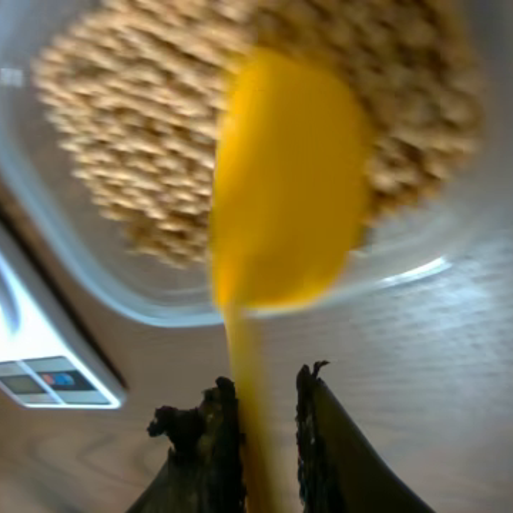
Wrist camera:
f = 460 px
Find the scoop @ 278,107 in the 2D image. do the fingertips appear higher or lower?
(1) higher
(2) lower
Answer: 2
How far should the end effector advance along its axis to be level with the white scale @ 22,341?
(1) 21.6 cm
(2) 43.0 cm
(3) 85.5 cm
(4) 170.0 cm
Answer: 1
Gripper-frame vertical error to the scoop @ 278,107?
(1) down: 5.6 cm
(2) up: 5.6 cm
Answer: 2
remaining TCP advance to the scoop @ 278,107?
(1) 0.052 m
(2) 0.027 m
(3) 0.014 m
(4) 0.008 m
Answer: 1
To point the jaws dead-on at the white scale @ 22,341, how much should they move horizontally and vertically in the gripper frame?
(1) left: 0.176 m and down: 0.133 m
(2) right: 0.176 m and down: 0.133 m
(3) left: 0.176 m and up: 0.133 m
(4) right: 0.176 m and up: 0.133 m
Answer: 1
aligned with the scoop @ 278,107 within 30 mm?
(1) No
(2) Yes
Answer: 1
